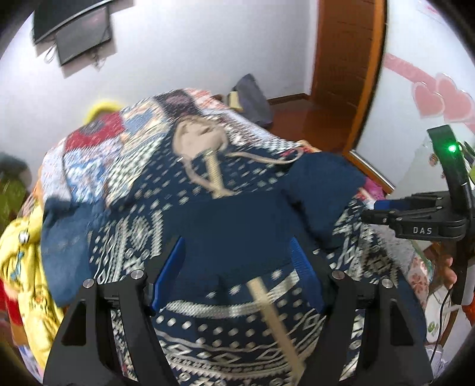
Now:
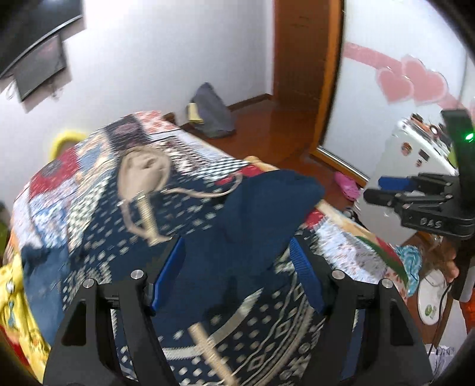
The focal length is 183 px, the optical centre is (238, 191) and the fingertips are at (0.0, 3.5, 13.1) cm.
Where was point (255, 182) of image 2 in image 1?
[313, 158]
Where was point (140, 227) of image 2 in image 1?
[206, 179]
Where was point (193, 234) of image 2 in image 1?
[257, 194]
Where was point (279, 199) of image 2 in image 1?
[333, 175]
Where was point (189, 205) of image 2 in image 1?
[254, 168]
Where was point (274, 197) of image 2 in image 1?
[329, 173]
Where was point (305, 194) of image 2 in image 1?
[353, 176]
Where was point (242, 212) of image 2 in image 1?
[301, 182]
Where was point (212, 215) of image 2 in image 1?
[274, 180]
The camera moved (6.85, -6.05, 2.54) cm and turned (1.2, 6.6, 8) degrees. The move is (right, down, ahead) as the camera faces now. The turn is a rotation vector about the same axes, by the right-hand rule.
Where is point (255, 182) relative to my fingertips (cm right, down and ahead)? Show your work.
Same point in image 1: (313, 158)
Lens distortion: too large to triangulate
Depth by eye ≈ 32.6 cm
Right of the camera = (x − centre x) × depth / focal length = (255 − 238) × 32.6 / 183 = 3.0 cm
Down from the camera = (y − centre y) × depth / focal length = (182 − 191) × 32.6 / 183 = -1.6 cm
Offset = (right, down, depth) − fingertips = (3.0, -1.6, 32.6) − (0.0, 3.5, 13.1) = (3.0, -5.1, 19.5) cm
Would closing now pinch that exact spot? no
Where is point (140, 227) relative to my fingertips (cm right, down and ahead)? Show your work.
Same point in image 1: (206, 179)
Lens distortion: too large to triangulate
Depth by eye ≈ 25.8 cm
Right of the camera ≈ -15.6 cm
Down from the camera ≈ 5.7 cm
Offset = (right, down, depth) − fingertips = (-15.6, 5.7, 25.8) − (0.0, 3.5, 13.1) = (-15.6, 2.2, 12.7) cm
Would closing now pinch that exact spot? no
